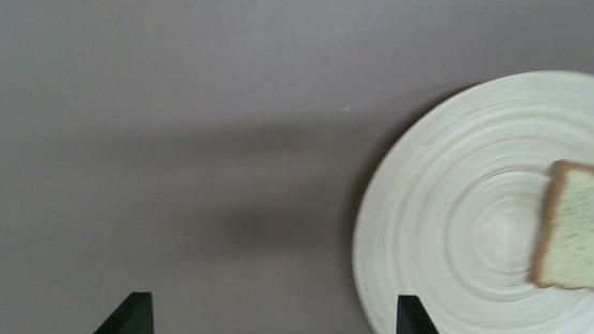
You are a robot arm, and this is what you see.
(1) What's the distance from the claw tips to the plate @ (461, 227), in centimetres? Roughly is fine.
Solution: Close to 26cm.
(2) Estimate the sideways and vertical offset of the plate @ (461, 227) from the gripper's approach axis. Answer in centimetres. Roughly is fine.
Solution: Move the gripper 15cm right and 3cm down.
